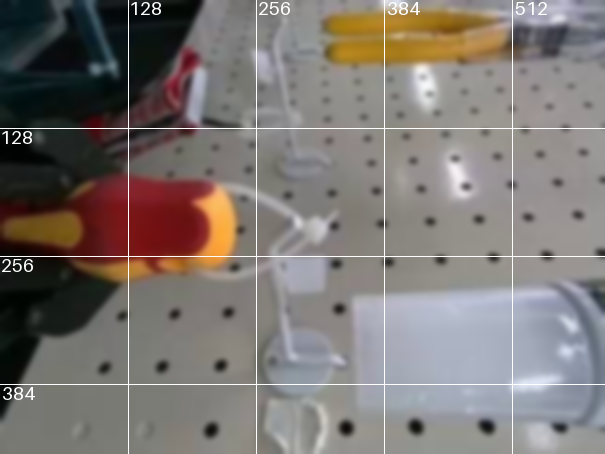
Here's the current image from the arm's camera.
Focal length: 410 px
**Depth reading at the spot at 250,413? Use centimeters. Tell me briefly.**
Close to 18.1 cm.

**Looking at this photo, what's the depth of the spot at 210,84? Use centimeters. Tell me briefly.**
The depth is 38.6 cm.

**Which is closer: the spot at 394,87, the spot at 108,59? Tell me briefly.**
The spot at 108,59 is nearer.

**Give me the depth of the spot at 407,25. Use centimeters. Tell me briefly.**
24.1 cm.

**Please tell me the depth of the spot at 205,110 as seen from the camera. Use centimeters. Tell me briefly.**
35.5 cm or so.

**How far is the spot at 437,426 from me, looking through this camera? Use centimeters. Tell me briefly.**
That's 17.3 cm.

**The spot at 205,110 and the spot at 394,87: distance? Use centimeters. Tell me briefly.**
Around 16.6 cm.

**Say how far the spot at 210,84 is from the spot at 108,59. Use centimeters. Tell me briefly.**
Roughly 10.1 cm in a straight line.

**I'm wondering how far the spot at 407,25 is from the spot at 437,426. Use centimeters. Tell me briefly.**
Around 21.4 cm.

